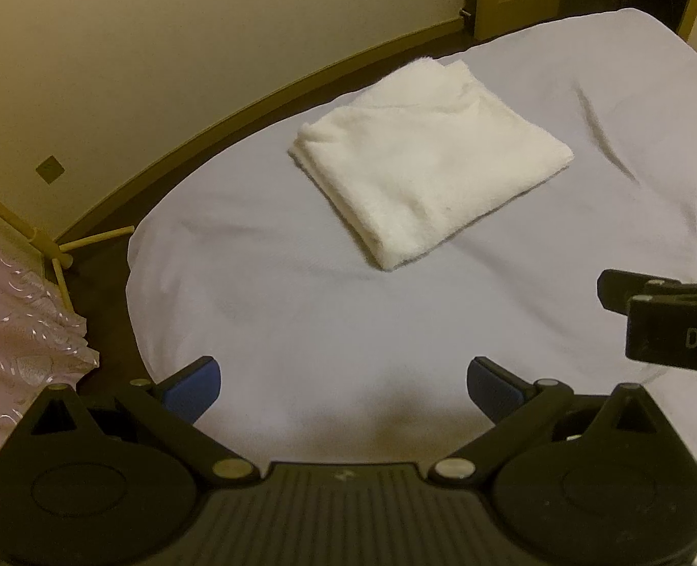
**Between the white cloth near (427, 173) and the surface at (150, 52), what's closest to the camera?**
white cloth near (427, 173)

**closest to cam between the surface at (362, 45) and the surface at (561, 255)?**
surface at (561, 255)

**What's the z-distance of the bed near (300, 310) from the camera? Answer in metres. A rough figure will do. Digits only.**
0.38

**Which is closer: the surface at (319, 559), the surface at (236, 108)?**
surface at (319, 559)

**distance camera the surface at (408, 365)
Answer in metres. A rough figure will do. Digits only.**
0.37

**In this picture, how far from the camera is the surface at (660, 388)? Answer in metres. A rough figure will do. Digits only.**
0.32

